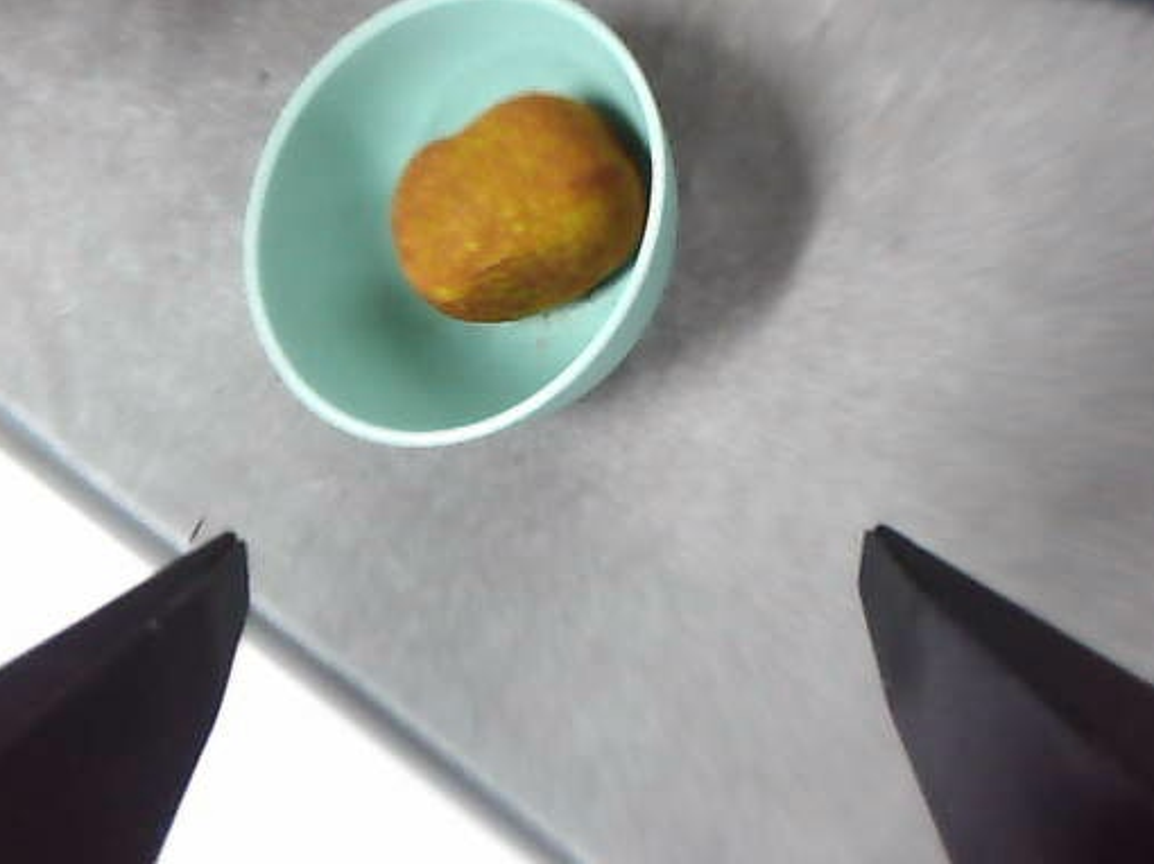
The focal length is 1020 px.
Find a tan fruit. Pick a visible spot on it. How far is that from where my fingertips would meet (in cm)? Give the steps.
Where the fingertips would meet: at (562, 563), depth ≈ 12.3 cm
Tan fruit: at (519, 209), depth ≈ 25.5 cm
Ahead = object depth - fingertip depth = 25.5 - 12.3 = 13.2 cm
Right of the fingertips ≈ -1.0 cm
Down from the fingertips ≈ -5.7 cm
Total distance = √(ahead² + right² + down²) = √(13.2² + (-1.0)² + (-5.7)²) = 14.4 cm
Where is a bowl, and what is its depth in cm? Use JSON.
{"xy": [392, 372], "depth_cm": 28.0}
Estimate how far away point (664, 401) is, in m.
0.276
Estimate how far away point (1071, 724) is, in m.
0.080
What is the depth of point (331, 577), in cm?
30.9
